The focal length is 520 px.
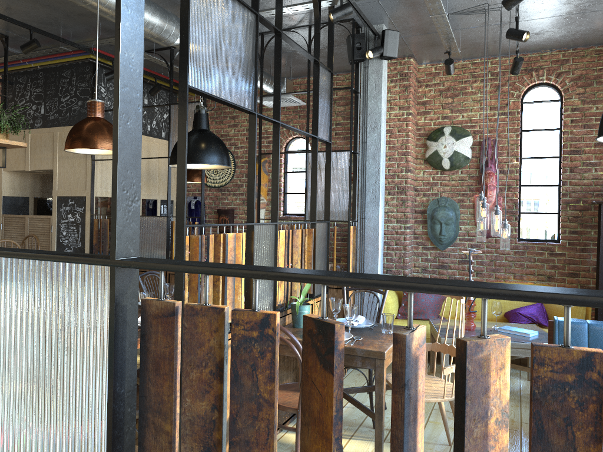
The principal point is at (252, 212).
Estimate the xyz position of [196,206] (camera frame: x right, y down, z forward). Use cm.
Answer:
(-82, -8, 760)

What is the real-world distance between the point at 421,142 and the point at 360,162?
5.25 feet

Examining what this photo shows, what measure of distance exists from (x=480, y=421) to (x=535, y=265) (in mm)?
5952

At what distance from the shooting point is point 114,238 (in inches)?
28.3

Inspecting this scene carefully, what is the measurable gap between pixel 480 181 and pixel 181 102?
14.9 ft

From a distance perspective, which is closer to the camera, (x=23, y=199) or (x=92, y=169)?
(x=92, y=169)

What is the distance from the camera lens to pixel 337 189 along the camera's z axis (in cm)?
493

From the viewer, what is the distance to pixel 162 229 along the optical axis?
5.86 meters

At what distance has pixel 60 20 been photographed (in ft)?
16.6

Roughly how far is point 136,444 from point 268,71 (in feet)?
15.9

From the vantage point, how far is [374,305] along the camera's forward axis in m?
5.00

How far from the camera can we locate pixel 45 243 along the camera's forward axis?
6697mm

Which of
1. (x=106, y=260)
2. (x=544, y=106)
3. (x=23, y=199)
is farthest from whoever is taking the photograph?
(x=23, y=199)

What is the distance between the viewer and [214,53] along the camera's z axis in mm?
2696

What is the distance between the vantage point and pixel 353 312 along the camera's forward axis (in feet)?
10.6

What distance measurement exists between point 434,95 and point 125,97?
20.0 feet

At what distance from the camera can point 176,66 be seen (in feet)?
20.1

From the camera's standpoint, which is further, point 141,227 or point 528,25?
point 141,227

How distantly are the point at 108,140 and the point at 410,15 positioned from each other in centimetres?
315

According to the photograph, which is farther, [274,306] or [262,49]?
[262,49]

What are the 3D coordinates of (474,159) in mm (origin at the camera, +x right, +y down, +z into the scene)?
(2567, -611, 6001)

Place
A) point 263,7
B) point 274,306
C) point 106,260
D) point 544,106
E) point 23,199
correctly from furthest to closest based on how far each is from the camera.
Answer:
point 23,199, point 544,106, point 263,7, point 274,306, point 106,260

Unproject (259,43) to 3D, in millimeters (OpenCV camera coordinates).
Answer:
(79, -1834, 5618)
